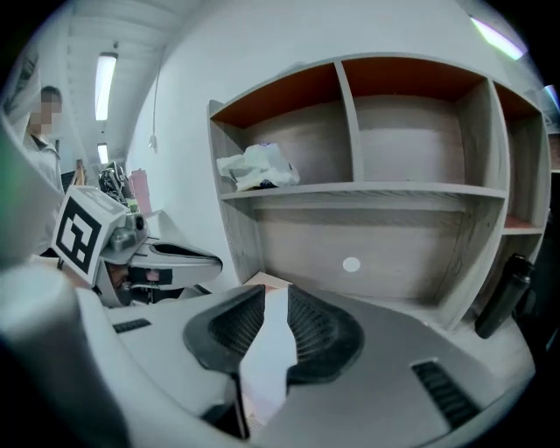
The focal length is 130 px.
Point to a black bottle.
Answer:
(503, 293)

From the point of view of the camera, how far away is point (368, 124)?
0.23 metres

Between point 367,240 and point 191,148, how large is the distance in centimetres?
82.1

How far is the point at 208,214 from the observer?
1.966ft

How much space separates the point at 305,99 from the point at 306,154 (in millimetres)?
135

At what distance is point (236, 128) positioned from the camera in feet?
1.12

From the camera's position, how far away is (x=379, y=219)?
0.899 feet

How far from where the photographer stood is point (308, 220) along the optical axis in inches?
14.35

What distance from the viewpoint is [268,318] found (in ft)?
1.06

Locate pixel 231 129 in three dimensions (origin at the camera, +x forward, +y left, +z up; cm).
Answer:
(32.6, 13.8, 26.6)

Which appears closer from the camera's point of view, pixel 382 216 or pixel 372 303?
pixel 382 216

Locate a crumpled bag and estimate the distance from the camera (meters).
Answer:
(258,167), 0.242 meters

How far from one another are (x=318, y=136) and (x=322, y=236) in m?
0.26

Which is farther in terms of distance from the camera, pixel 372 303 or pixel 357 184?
pixel 372 303

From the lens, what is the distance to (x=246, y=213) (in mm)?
402

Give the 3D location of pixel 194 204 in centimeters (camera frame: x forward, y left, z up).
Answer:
(64.2, 45.7, 9.4)

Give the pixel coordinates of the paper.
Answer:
(267, 351)

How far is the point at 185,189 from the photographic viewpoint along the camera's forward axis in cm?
65.1

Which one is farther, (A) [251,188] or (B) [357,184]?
(A) [251,188]

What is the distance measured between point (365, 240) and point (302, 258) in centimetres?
19.6
